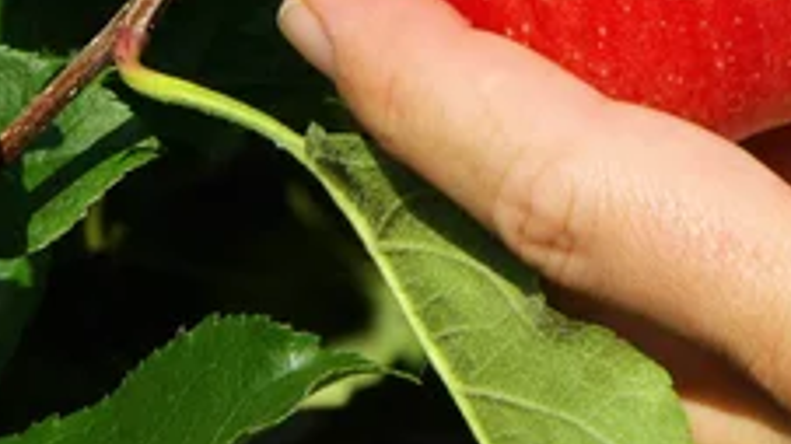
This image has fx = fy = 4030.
Depth to the spot at (698,89), please. In centimeters, please. Roughly is fine. Number only. 48
Depth to the leaf stem at (208,103), please. In centimeters, please. Roughly is fine. Number only. 48
Depth to the spot at (47,208), please. In centimeters, please. Roughly is fine. Number only. 51
Depth to the spot at (680,22), please. In centimeters, please. Roughly is fine. Number only. 48
Depth to the spot at (523,127), please. In centimeters, please. Roughly is fine. Number only. 47
